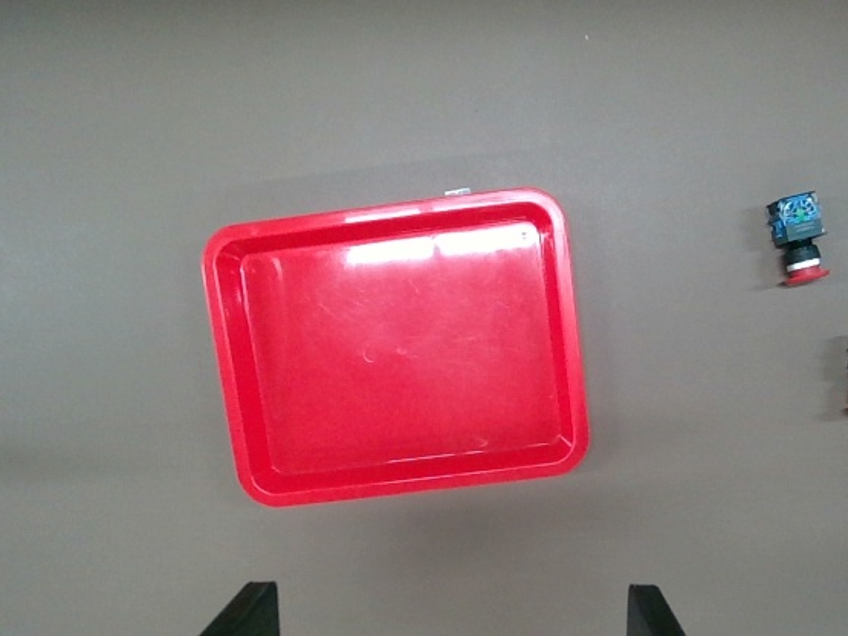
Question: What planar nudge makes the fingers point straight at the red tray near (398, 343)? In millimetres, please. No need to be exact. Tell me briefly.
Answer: Just 81 millimeters left and 55 millimeters up.

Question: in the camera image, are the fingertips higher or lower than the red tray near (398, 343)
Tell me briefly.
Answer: The fingertips are lower in the camera image.

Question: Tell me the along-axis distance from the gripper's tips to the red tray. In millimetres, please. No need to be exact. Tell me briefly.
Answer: Around 414 millimeters forward.

